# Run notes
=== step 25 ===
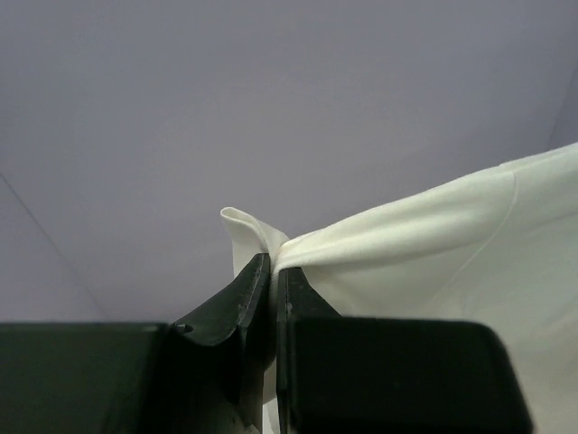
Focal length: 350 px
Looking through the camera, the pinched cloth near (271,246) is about 142 millimeters away.
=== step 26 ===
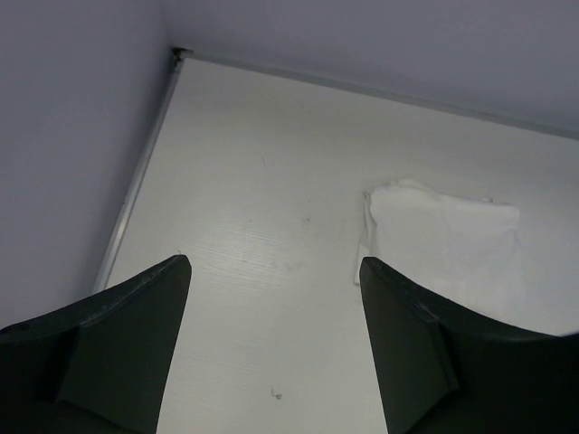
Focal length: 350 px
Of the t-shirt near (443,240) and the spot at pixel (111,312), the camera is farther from the t-shirt near (443,240).
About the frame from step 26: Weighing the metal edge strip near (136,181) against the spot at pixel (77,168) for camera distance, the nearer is the spot at pixel (77,168).
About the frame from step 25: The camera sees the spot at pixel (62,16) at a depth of 456 millimeters.
